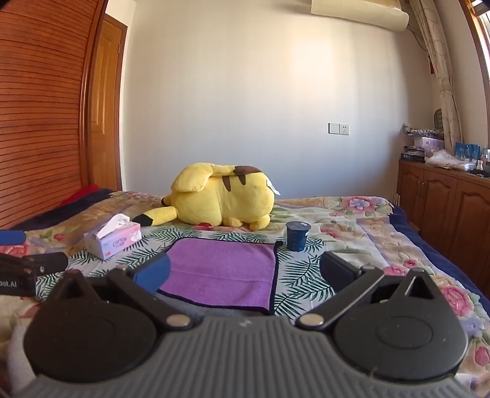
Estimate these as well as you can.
quick one: does the pink tissue box @ (x=126, y=235) move right or left to get to the dark blue cup?
A: right
B: left

A

To get to the yellow plush toy, must the pink tissue box @ (x=126, y=235) move right or left in the picture?
A: right
B: left

A

Is the dark blue cup thinner than 3.9 inches across?
A: Yes
B: No

A

